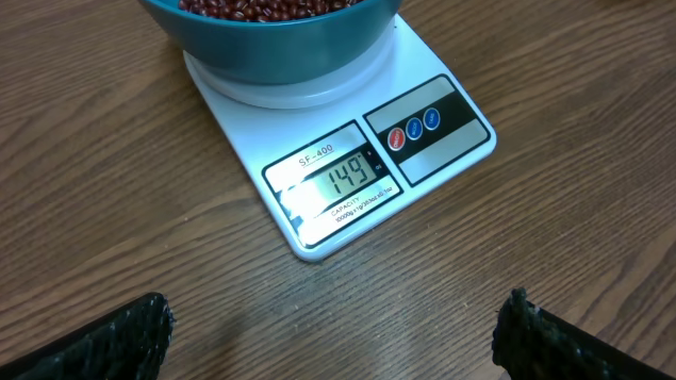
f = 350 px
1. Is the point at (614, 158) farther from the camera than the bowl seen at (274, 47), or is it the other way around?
Farther: the point at (614, 158)
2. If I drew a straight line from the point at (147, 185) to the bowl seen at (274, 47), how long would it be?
0.131 m or so.
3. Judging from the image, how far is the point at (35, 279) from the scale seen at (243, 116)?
Somewhere around 0.152 m.
